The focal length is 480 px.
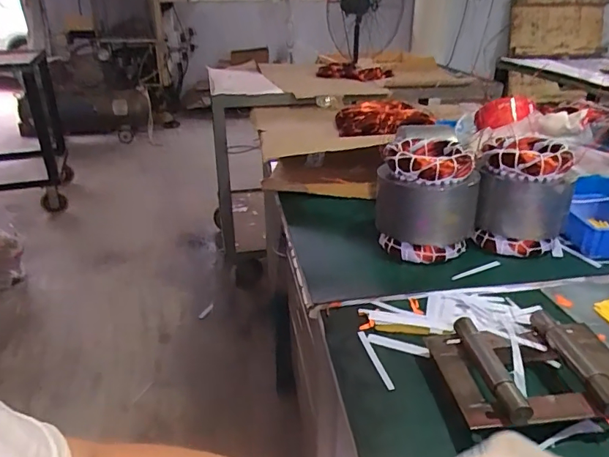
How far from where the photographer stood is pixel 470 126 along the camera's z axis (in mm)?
1176

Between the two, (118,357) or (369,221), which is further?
(118,357)

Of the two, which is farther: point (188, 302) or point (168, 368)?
point (188, 302)

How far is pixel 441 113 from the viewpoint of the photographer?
141.0 centimetres

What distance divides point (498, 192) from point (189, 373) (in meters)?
1.35

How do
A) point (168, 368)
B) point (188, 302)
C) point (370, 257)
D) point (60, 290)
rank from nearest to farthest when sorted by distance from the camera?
1. point (370, 257)
2. point (168, 368)
3. point (188, 302)
4. point (60, 290)

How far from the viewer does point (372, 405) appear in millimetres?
513

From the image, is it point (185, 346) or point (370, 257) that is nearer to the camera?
point (370, 257)

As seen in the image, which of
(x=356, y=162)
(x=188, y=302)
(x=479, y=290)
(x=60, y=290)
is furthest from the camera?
(x=60, y=290)

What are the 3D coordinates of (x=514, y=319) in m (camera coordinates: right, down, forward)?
(0.273, 0.118, 0.624)

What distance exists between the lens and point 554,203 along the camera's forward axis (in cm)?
75.0

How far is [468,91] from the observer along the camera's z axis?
6.063 feet

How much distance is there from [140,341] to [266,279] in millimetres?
553

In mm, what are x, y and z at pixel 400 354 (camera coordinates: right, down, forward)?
(115, 152, 582)

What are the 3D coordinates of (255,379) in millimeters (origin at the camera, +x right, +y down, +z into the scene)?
(-166, 510, 1639)

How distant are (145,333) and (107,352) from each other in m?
0.19

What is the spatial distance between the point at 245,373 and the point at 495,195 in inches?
46.39

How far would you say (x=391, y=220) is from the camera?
0.75 meters

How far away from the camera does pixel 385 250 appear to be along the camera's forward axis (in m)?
0.78

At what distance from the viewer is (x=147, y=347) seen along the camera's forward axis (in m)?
1.90

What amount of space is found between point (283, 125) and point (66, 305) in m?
1.35

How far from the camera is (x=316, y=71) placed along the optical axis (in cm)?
217.5
